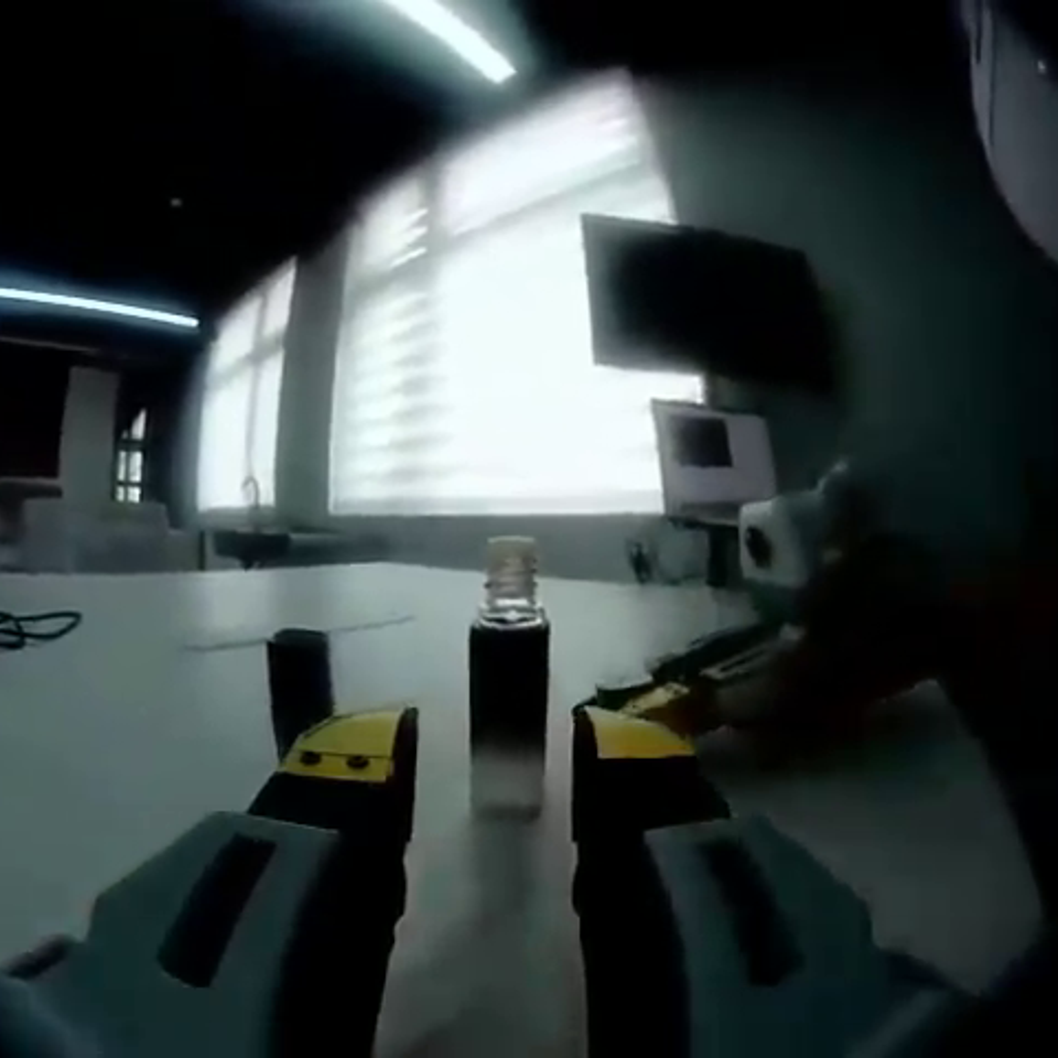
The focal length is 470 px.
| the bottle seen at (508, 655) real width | 1.1 inches. |
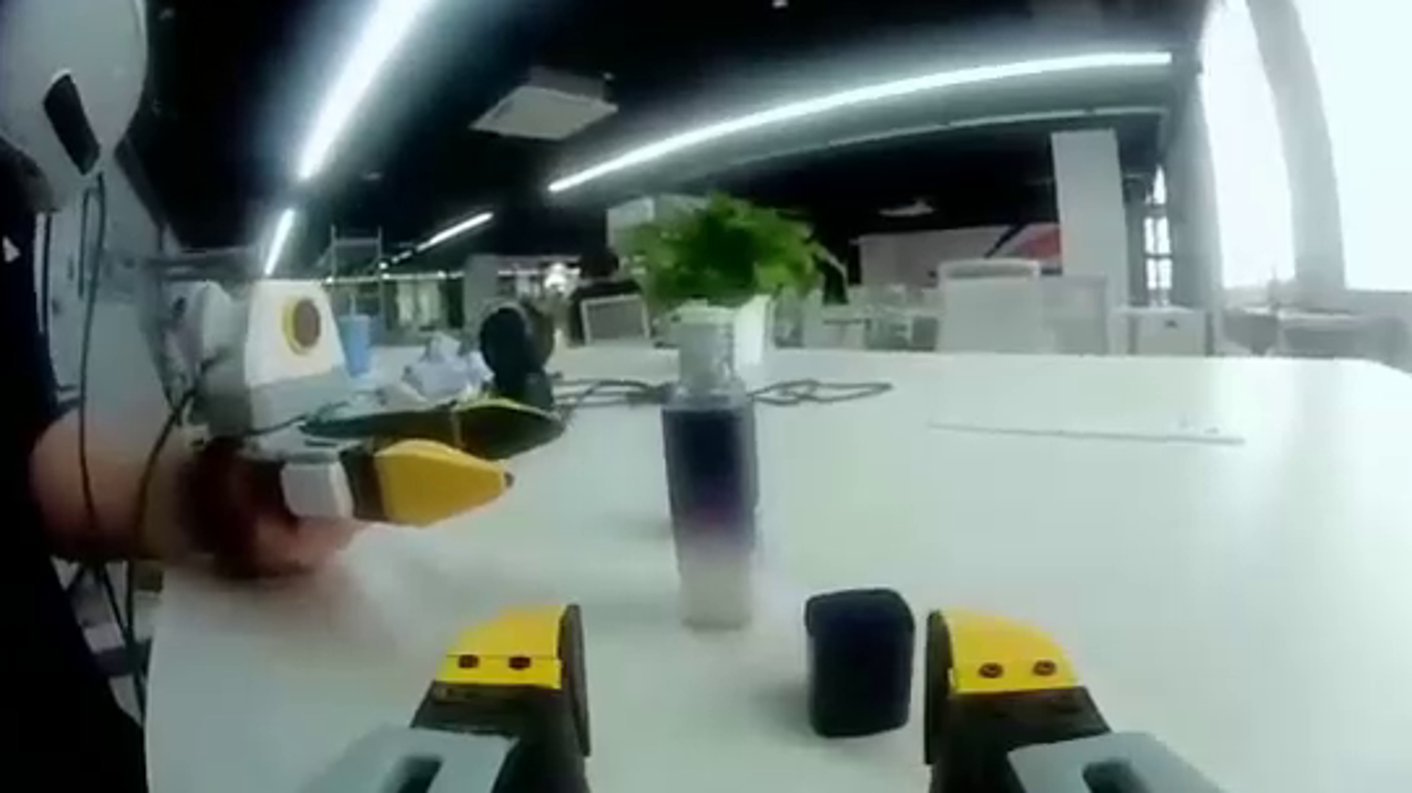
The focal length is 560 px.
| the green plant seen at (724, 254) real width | 7.0 inches. |
